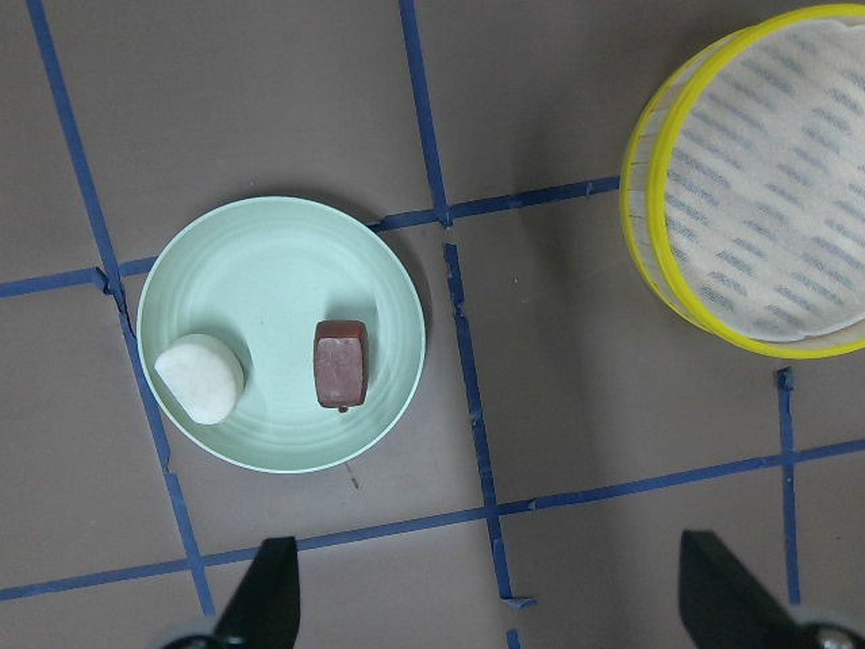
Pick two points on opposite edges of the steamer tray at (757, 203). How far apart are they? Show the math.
Real size ~ 19.1 cm
Edges: (742, 30), (742, 346)
Size in pixels = 346 - 30 = 316 px
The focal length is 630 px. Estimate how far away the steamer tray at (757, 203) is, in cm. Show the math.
Distance = focal length * real size / size in pixels = 630 * 19.1 / 316 = 38.1 cm
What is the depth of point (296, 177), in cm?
43.4
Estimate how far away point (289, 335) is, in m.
0.46
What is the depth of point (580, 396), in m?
0.48
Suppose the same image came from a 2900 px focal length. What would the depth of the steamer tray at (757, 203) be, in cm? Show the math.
Distance = focal length * real size / size in pixels = 2900 * 19.1 / 316 = 175.3 cm
